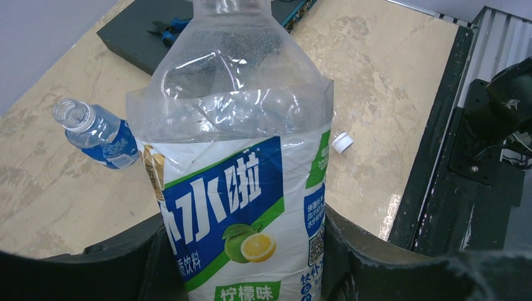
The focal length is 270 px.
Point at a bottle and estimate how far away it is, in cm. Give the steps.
Position in the image: (98, 134)
Edge pixels: (84, 152), (108, 111)
Apparent size = √((108 − 84)² + (152 − 111)²) = 48 px
True size ≈ 5.5 cm
Distance from the camera = focal length × true size / apparent size = 270 × 5.5 / 48 = 30.9 cm
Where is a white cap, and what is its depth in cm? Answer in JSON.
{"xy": [342, 142], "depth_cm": 42.2}
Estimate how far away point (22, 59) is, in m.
0.495
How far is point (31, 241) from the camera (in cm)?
41.1
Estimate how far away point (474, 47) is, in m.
0.541
